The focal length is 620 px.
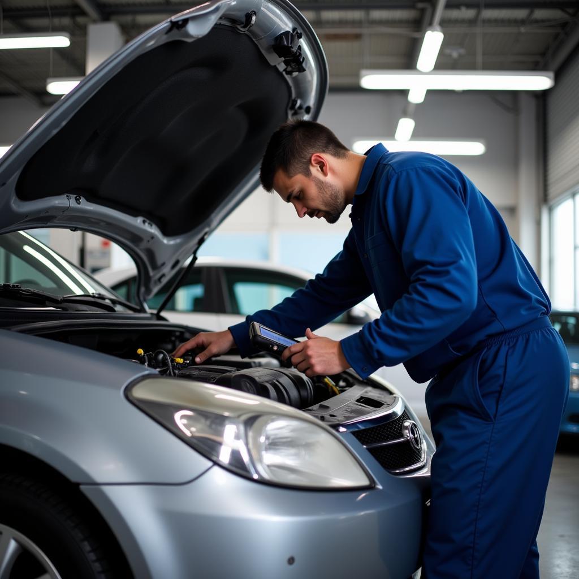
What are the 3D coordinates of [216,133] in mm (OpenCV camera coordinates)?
(-272, -578, 2281)

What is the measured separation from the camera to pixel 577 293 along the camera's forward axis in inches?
382

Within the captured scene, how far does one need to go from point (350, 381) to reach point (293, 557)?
1.15 m

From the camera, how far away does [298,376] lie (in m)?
1.84

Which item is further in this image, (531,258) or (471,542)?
(531,258)

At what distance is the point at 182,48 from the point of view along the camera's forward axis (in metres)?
1.71

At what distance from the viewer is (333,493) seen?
1233 mm

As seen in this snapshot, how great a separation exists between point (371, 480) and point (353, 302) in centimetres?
89

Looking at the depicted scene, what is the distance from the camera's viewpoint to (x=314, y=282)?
2.13m

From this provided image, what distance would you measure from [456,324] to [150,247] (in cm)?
163

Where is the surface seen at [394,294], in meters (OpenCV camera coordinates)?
(0.28, 0.01, 1.63)

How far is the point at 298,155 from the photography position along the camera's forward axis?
165cm

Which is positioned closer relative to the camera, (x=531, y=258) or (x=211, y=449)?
(x=211, y=449)

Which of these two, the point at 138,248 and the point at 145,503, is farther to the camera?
the point at 138,248

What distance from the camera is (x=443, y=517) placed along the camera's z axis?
1.39 metres

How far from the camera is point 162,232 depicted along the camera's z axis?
2672 mm

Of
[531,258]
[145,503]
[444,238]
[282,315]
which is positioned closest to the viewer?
[145,503]

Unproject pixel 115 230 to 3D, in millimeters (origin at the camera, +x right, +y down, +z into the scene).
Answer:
(-697, -235, 2467)

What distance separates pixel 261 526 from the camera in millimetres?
1110

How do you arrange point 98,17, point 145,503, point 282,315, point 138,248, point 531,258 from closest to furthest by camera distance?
point 145,503 < point 282,315 < point 138,248 < point 98,17 < point 531,258

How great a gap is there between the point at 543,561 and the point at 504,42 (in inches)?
365

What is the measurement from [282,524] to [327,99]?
11.1 meters

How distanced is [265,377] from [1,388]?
2.27 feet
